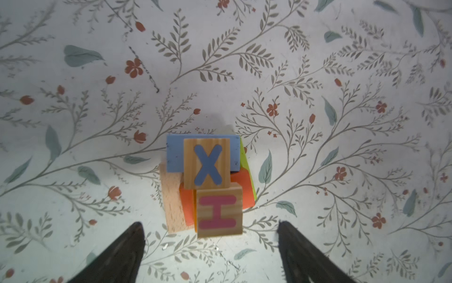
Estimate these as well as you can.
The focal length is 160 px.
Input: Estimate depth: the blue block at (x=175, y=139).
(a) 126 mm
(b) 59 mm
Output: a
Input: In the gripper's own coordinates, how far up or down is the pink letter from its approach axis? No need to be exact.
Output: up by 12 mm
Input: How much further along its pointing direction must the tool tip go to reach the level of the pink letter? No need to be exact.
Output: 11 mm
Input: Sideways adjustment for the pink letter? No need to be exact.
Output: right by 3 mm
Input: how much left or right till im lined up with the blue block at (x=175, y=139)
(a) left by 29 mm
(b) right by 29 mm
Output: a
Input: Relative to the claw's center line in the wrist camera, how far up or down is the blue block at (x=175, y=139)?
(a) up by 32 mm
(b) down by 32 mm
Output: a
